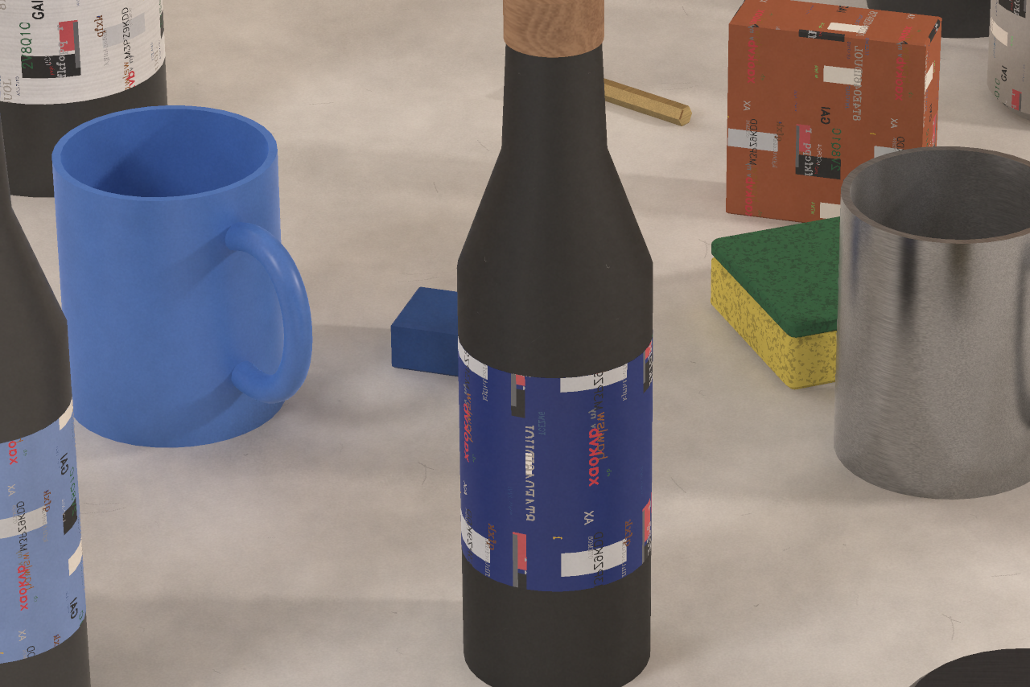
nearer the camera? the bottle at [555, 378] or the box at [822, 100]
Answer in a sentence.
The bottle is nearer.

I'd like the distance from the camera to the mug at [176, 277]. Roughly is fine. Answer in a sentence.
It's 5 feet away.

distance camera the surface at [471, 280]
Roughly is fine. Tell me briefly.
4 feet.

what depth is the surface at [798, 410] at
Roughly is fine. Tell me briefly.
Approximately 5 feet.

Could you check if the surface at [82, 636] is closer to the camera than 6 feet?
yes

